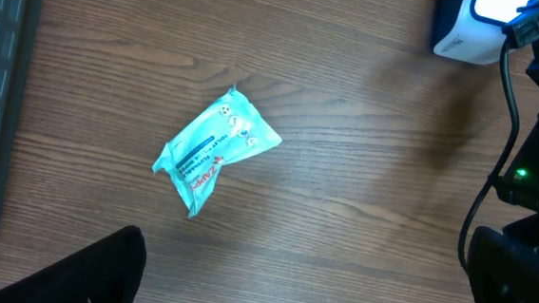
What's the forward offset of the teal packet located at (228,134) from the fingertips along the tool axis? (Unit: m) 0.224 metres.
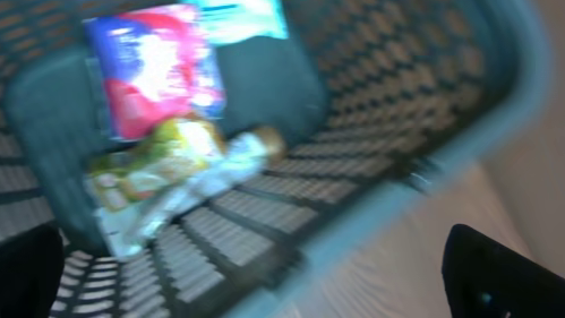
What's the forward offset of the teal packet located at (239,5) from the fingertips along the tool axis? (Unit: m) 0.401 metres.
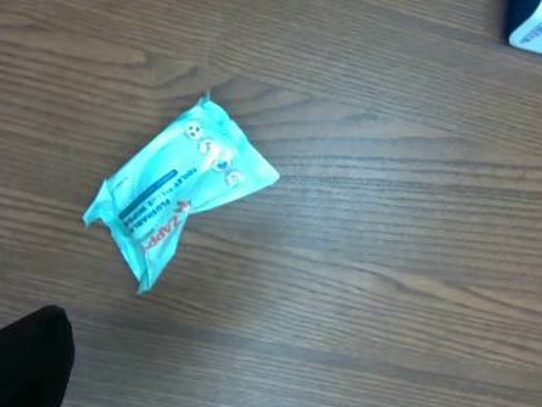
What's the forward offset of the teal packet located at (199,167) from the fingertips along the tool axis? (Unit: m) 0.224 metres.
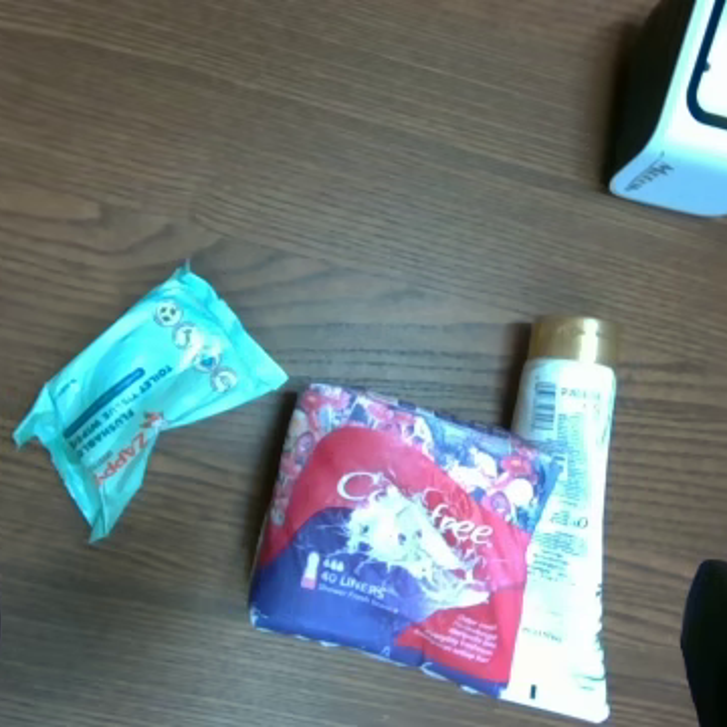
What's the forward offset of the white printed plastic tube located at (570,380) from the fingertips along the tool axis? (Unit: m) 0.232 metres.
